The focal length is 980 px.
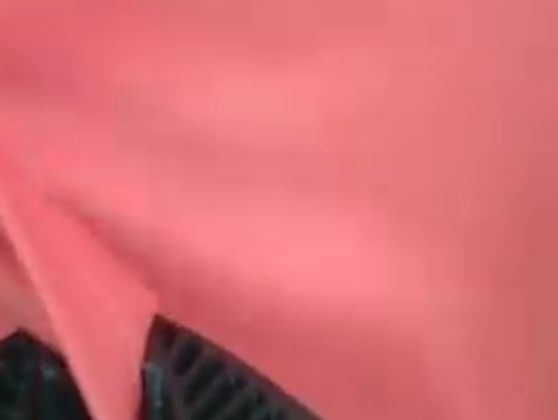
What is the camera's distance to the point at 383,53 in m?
0.142

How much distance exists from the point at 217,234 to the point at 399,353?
3.6 cm

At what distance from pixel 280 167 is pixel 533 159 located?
3.9 centimetres

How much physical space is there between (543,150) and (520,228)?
0.042 feet

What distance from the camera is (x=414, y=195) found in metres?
0.151

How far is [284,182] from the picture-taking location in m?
0.145

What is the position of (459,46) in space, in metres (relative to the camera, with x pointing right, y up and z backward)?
(0.026, 0.023, -0.144)

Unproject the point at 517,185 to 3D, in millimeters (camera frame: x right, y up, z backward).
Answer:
(36, 4, -154)

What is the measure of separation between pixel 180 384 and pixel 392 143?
0.171 feet

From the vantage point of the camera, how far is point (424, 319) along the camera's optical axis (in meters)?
0.157

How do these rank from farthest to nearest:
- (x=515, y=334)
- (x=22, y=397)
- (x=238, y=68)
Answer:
(x=515, y=334) > (x=238, y=68) > (x=22, y=397)

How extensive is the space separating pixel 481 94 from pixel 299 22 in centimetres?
3.0

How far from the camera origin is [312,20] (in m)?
0.139

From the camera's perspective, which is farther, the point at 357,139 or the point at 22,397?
the point at 357,139

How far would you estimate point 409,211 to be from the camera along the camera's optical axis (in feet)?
0.497

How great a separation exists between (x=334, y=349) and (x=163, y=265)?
31 millimetres

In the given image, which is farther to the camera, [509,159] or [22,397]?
[509,159]

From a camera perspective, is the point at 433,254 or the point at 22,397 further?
the point at 433,254

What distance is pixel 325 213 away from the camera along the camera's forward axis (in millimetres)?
148

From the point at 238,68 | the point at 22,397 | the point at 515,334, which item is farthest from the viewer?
the point at 515,334

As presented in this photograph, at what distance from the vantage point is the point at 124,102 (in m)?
0.137

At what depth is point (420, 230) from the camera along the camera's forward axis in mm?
153

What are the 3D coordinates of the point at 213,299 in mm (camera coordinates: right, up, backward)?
(-10, -14, -147)
